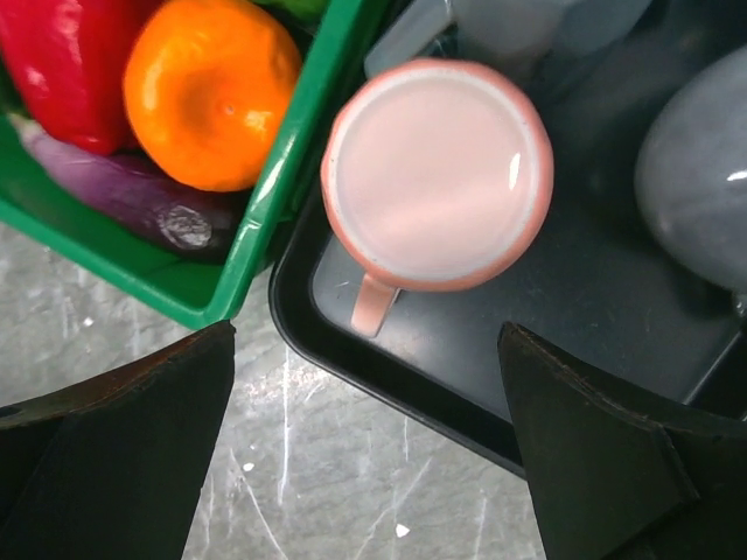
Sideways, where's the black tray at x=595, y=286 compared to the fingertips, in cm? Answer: 11.6 centimeters right, approximately.
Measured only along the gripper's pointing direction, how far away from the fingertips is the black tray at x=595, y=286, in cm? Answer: Looks like 6.8 centimeters.
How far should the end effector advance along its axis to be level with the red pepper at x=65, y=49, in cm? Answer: The red pepper at x=65, y=49: 11.7 centimeters.
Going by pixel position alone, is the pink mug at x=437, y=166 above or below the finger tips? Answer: In the shot, the pink mug at x=437, y=166 is above the finger tips.
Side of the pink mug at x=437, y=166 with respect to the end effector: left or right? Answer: right
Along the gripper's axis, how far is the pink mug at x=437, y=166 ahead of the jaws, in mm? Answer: Roughly 45 millimeters ahead of the tips.
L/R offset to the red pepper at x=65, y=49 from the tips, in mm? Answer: Just about 132 millimeters left.
